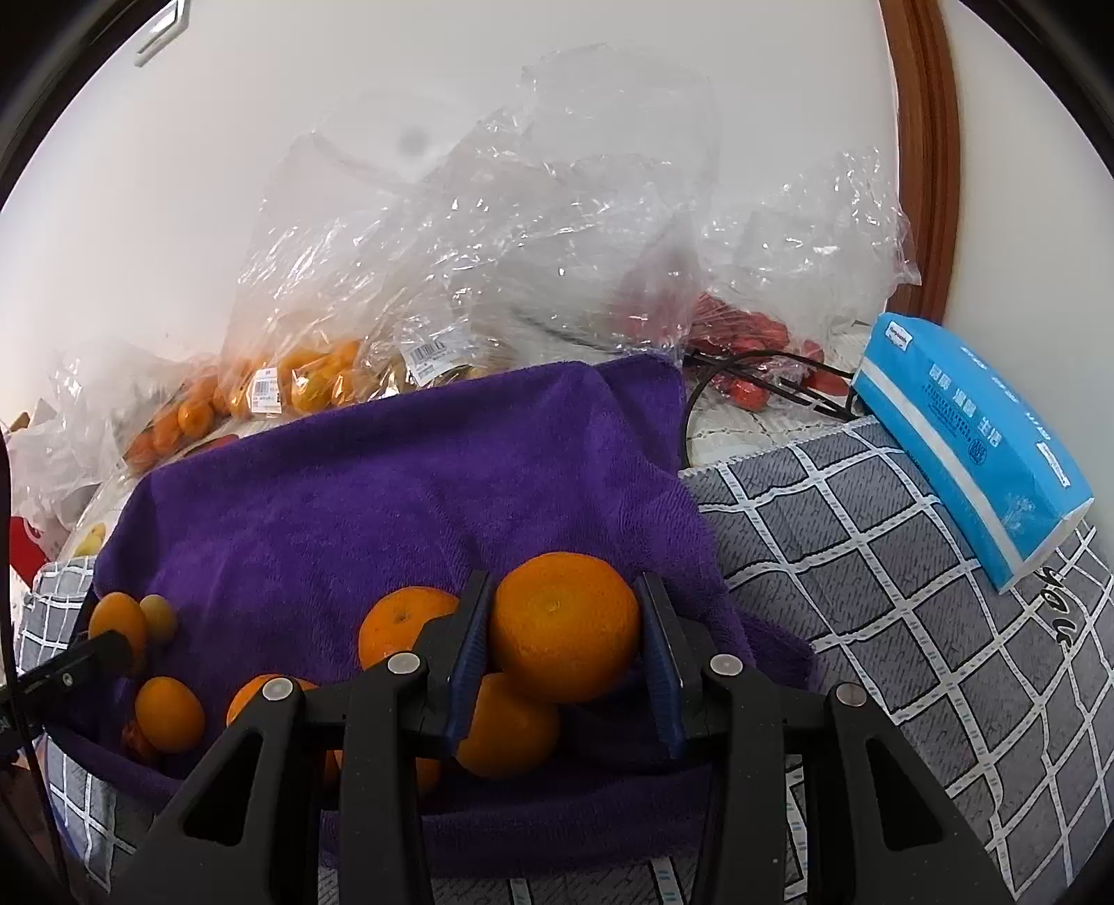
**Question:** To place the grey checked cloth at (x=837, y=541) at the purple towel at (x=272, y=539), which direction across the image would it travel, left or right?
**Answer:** Left

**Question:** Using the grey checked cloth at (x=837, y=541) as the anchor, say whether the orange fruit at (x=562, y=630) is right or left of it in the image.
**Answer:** Left

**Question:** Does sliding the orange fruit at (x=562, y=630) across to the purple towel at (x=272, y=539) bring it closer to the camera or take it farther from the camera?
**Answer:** Farther

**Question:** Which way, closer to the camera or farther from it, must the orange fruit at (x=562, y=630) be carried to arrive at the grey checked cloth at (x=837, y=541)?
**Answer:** Farther

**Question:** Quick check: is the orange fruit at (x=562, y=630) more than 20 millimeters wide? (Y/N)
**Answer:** Y

